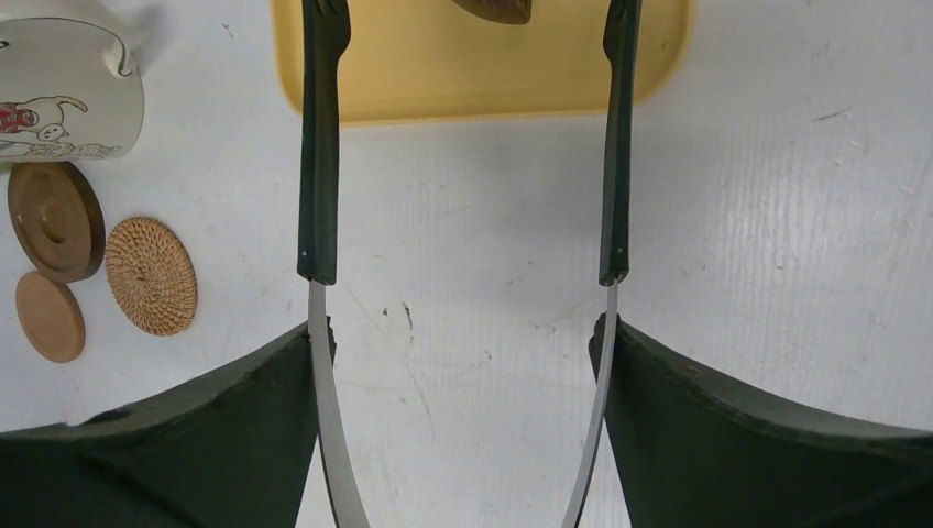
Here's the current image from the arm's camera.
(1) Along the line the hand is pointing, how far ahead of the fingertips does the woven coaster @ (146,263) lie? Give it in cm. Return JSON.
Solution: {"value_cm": 15.8}
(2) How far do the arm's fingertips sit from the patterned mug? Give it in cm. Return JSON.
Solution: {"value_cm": 31.8}
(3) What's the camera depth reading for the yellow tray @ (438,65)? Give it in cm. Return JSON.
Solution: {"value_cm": 25.2}
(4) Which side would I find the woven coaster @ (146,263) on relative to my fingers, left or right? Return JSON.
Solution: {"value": "left"}
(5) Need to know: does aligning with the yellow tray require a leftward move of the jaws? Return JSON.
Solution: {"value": true}
